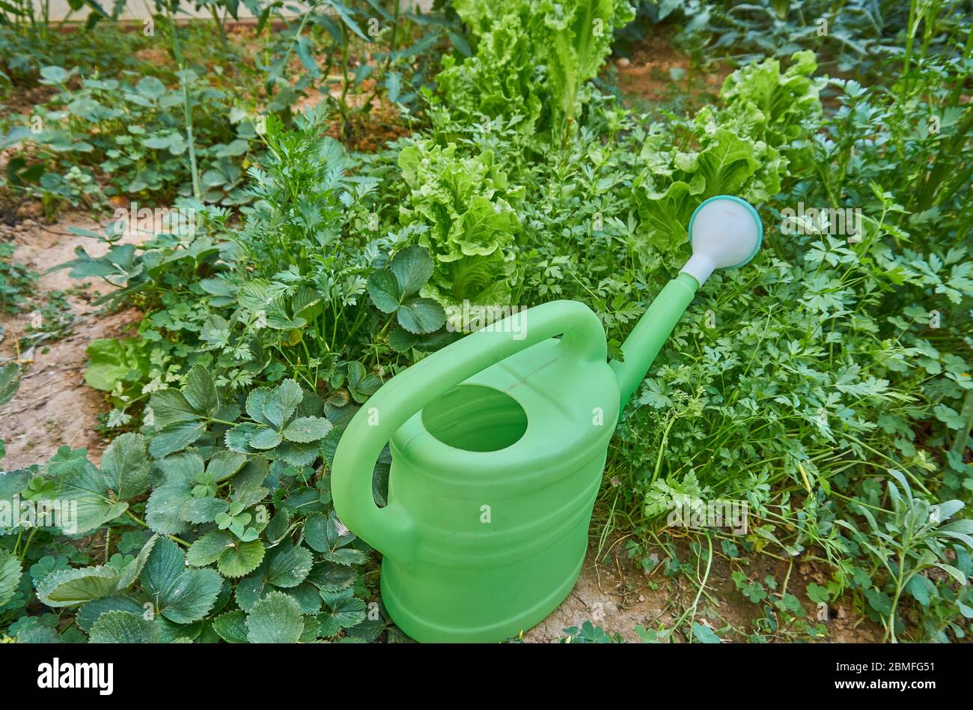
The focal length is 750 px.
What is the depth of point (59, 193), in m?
1.307
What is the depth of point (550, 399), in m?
0.746
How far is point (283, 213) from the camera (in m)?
0.957
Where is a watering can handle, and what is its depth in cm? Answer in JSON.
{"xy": [428, 389], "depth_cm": 64.6}
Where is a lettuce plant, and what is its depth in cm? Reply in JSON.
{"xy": [461, 221], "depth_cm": 94.1}
